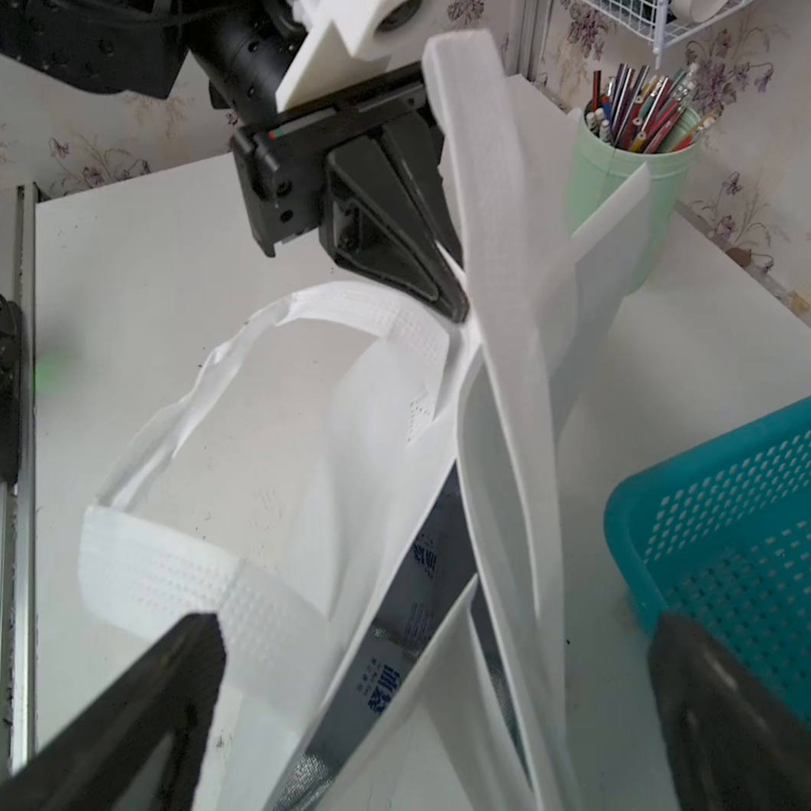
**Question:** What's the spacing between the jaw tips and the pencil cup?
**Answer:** 42.0 centimeters.

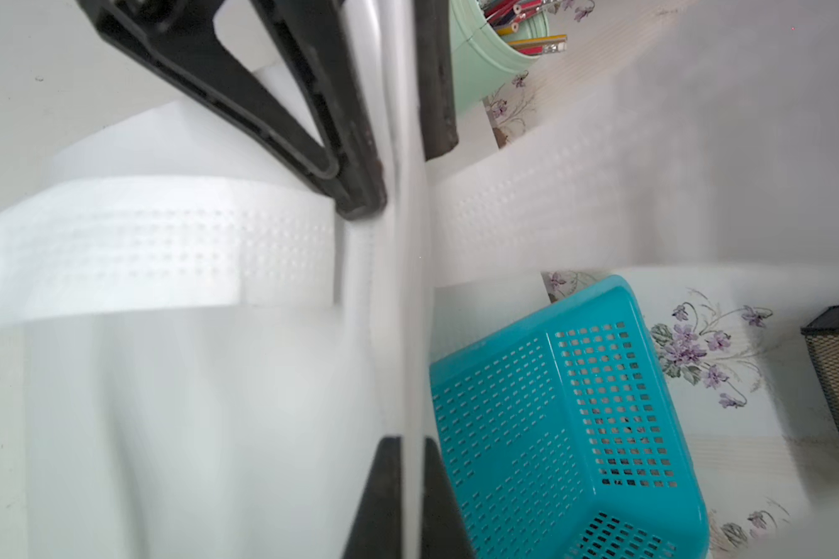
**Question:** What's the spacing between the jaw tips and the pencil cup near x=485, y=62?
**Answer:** 32.6 centimeters.

